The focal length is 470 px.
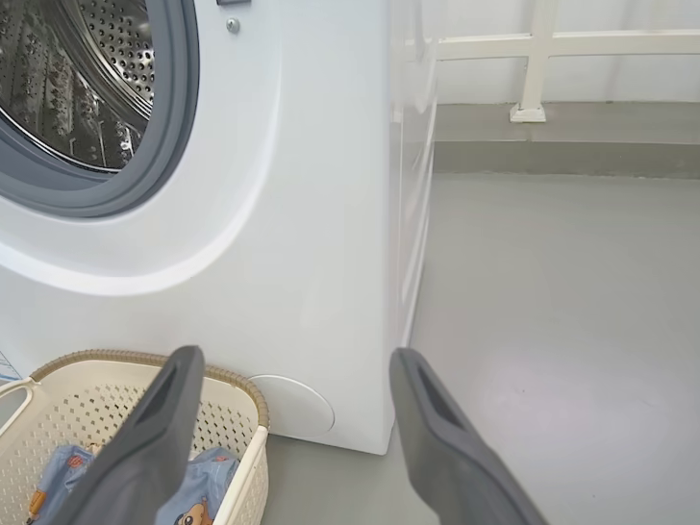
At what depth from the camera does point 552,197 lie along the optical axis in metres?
1.020

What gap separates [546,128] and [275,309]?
0.944 metres

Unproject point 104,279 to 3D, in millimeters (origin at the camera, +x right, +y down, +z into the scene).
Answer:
(-253, 15, 458)

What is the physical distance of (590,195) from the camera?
3.348 feet

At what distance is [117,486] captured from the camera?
0.064 m

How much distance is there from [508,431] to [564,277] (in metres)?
0.331

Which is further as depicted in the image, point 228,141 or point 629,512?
point 629,512

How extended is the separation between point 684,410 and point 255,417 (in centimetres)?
50.0

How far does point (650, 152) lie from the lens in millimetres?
1044

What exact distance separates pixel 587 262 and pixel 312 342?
587mm

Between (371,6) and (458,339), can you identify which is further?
(458,339)

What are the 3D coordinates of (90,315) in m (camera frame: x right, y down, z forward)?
(-0.281, 0.056, 0.476)

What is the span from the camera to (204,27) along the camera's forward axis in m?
0.314

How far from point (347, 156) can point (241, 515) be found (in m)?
0.295

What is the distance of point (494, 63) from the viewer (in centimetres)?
122.7

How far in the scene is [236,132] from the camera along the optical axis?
34.8 centimetres

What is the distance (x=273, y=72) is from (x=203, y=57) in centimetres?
5.4

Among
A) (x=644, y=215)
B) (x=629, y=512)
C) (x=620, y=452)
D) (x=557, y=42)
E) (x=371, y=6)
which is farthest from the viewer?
(x=557, y=42)

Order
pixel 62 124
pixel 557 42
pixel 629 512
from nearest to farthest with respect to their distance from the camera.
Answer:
pixel 629 512
pixel 62 124
pixel 557 42

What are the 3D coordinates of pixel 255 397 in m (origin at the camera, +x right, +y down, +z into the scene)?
(-0.090, 0.128, 0.432)

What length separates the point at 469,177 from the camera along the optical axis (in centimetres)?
112.4

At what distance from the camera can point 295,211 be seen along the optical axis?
13.88 inches

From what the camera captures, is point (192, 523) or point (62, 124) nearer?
point (192, 523)
